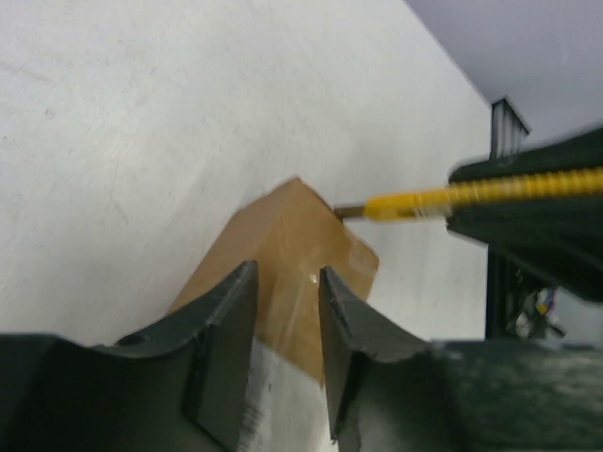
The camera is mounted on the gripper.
- range to the point at 350,132: 34 cm
- the point at 172,342 depth estimate: 7 cm
- farther from lens, the point at 251,296 or the point at 227,109: The point at 227,109
- farthest of the point at 197,388 and the point at 383,95: The point at 383,95
